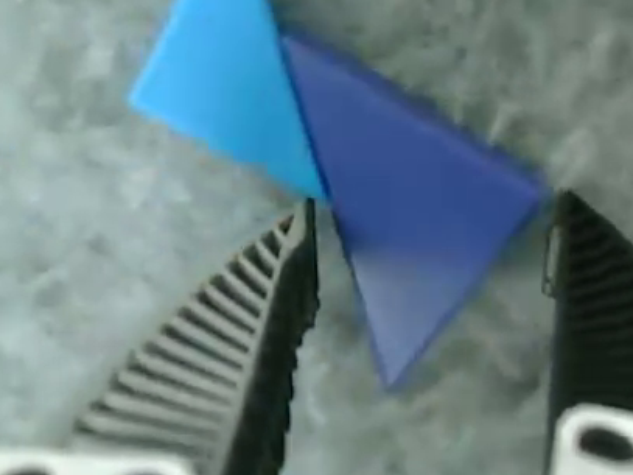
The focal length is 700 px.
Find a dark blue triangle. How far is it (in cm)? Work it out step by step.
Pixel: (408, 215)
Edge pixels: (335, 209), (506, 158)
Span in pixels = √((506 − 335)² + (209 − 158)²) = 178 px
Real span ≈ 3.0 cm
Distance = focal length × real span / span in pixels = 700 × 3.0 / 178 = 11.8 cm
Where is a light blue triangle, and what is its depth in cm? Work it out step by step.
Pixel: (221, 67)
Edge pixels: (131, 92), (279, 50)
Span in pixels = √((279 − 131)² + (92 − 50)²) = 154 px
Real span ≈ 2.4 cm
Distance = focal length × real span / span in pixels = 700 × 2.4 / 154 = 10.9 cm
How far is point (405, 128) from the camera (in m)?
0.112
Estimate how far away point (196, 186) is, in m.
0.121
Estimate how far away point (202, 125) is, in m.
0.111
